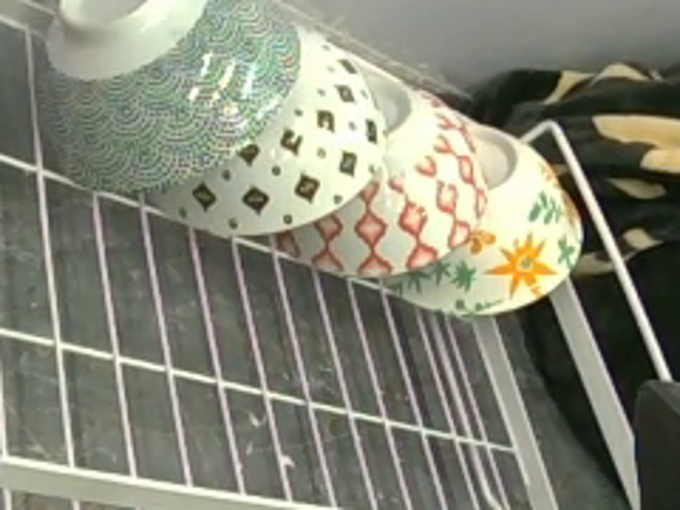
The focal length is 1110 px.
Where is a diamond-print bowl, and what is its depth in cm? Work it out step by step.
Pixel: (318, 154)
Edge pixels: (218, 232), (363, 77)
Size in pixels = sqrt((363 - 218)^2 + (232 - 77)^2) = 212 px
Actual size ≈ 9.3 cm
Distance = focal length * actual size / size in pixels = 1110 * 9.3 / 212 = 48.7 cm
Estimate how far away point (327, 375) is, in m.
0.590
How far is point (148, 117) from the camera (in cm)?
42.3
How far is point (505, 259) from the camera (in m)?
0.567
